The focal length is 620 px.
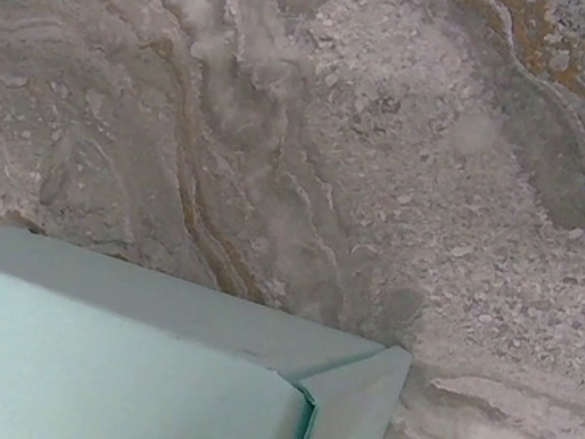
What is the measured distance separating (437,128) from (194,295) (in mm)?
88

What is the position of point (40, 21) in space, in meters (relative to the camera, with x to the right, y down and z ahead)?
(-0.103, -0.081, 0.250)

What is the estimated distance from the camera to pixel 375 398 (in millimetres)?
154

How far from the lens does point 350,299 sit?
0.198 metres

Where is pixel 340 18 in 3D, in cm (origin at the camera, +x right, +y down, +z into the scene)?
(1.5, -6.4, 21.0)

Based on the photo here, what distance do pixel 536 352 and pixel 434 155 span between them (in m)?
0.064

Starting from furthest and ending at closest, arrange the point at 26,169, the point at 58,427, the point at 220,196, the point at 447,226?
the point at 26,169
the point at 220,196
the point at 447,226
the point at 58,427

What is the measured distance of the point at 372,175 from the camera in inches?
7.90

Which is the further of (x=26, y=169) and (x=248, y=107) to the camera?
(x=26, y=169)

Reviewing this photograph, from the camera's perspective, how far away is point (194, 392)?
0.099 m

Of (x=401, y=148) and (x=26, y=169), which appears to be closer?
(x=401, y=148)

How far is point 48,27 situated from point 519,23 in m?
0.174

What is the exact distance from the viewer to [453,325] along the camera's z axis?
18.8cm

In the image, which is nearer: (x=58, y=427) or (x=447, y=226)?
(x=58, y=427)

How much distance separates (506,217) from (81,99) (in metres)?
0.159

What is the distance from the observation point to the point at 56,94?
243 mm

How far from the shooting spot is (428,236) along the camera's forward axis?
0.634 feet

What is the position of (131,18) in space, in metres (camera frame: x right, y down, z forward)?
(-0.061, -0.076, 0.236)

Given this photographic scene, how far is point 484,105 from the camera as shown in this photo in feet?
0.634

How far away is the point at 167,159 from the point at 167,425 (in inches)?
5.54

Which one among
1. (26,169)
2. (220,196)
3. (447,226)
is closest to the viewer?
(447,226)

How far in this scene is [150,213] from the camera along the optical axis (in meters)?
0.224

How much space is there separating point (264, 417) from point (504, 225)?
116 millimetres
